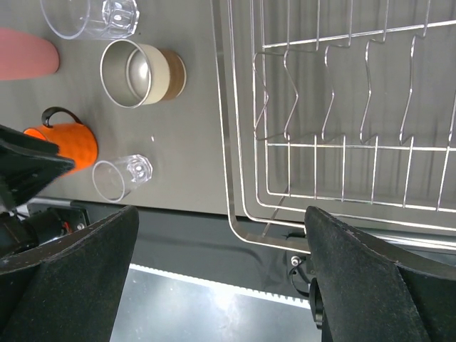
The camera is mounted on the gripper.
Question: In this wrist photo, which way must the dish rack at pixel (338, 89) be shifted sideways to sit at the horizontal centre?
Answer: Left.

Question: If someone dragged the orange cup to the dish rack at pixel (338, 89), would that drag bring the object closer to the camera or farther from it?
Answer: Closer.

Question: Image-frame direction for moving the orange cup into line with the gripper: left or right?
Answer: Right.

